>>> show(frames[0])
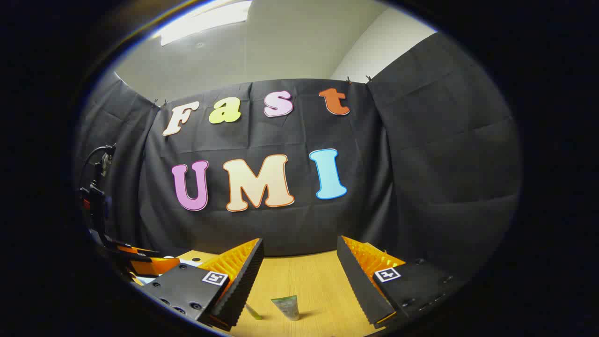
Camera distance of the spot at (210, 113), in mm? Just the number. 821
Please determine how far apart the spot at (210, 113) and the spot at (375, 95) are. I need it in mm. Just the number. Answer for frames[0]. 1208
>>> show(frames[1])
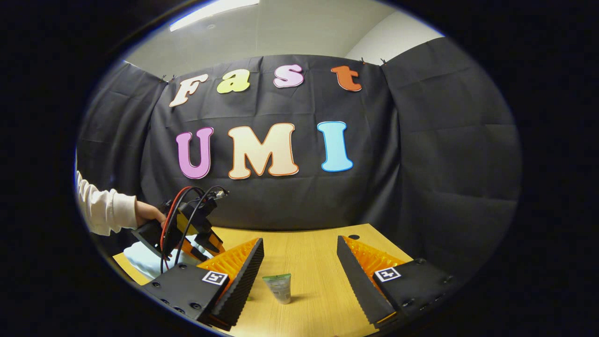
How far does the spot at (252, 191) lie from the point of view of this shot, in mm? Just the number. 727
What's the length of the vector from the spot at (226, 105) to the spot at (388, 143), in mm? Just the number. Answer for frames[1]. 996
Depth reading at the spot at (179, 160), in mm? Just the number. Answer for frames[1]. 682
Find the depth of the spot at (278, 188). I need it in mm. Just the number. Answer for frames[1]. 737
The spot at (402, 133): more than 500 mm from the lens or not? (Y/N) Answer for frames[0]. Y.
